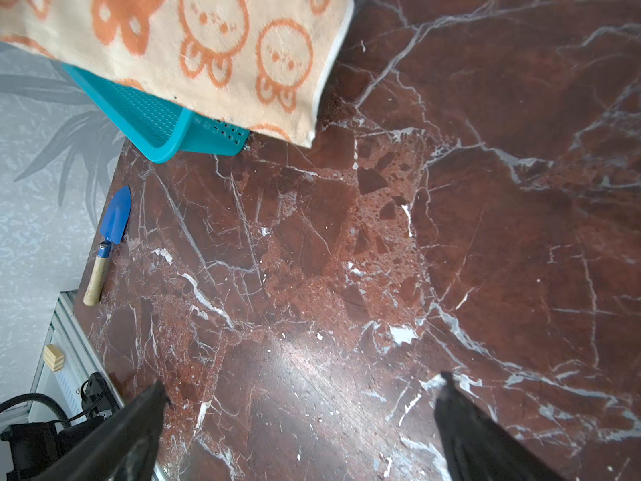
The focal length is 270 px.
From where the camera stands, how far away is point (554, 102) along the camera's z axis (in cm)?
20.8

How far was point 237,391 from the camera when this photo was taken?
30.7 centimetres

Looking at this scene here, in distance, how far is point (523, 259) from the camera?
20.7 centimetres

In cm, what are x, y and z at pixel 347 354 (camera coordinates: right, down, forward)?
(2.3, 10.0, 25.5)

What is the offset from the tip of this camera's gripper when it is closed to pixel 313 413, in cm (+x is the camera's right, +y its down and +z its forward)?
(0.2, 10.7, 17.1)

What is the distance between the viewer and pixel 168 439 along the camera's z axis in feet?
1.15

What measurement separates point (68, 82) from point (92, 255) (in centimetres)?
28.3

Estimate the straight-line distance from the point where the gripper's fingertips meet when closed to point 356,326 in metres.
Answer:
0.17

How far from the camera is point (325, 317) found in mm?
268

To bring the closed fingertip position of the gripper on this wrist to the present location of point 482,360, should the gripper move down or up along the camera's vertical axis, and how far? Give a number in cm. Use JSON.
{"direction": "down", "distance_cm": 3.2}

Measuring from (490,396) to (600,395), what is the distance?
0.190 feet

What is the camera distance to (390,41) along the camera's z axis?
262mm

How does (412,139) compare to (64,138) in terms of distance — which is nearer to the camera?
(412,139)

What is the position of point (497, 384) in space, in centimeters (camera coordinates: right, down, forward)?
(12.6, 9.7, 20.7)

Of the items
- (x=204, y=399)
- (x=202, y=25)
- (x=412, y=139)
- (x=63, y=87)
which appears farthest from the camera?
(x=63, y=87)

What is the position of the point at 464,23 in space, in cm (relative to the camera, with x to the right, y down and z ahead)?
(11.7, -16.7, 23.7)

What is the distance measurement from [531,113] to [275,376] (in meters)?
0.31

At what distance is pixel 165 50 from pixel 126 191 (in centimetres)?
35.0

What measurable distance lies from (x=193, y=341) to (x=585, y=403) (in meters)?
0.37

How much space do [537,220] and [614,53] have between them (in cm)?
10.9

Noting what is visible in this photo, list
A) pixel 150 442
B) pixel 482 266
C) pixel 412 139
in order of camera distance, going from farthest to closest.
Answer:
pixel 412 139 > pixel 482 266 > pixel 150 442

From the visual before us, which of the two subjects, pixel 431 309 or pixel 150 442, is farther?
pixel 431 309

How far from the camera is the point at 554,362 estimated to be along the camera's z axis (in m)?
0.20

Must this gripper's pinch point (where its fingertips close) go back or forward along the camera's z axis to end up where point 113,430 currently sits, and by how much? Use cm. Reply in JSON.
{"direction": "back", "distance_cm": 2.7}

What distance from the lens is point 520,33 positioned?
0.22 metres

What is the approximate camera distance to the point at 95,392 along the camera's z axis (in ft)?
1.39
